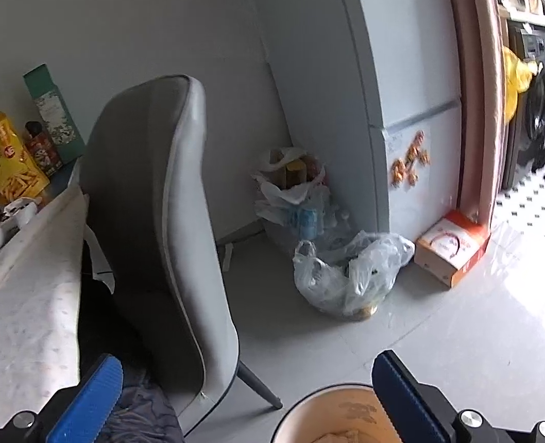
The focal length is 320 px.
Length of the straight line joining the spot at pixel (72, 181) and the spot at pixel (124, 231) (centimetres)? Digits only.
23.6
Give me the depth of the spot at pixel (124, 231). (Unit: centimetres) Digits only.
62.9
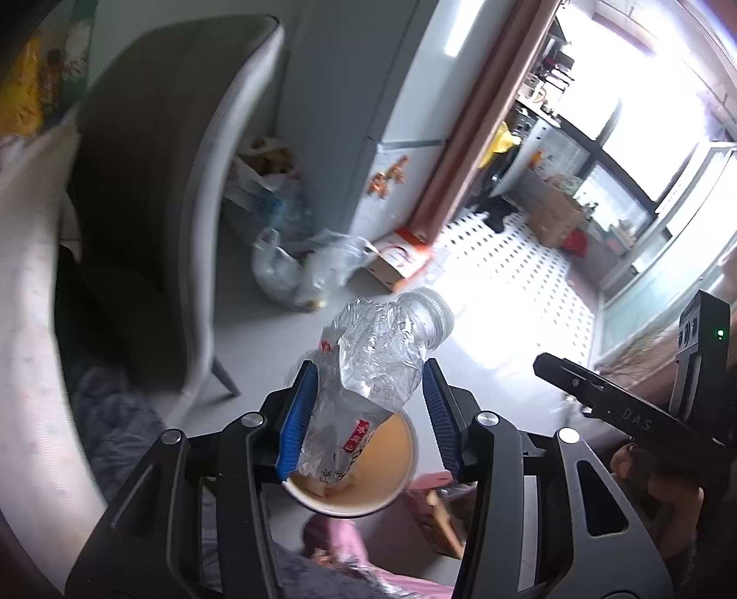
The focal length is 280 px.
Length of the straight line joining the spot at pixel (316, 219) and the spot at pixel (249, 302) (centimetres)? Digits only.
39.3
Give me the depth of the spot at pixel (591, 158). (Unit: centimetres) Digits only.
177.0
